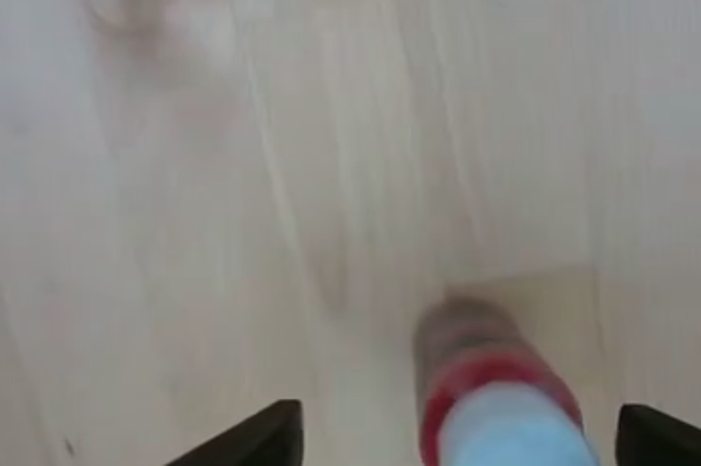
depth at the red bottle seen at <501, 447>: 0.101 metres
side offset the red bottle seen at <501, 447>: Right 0.006 metres
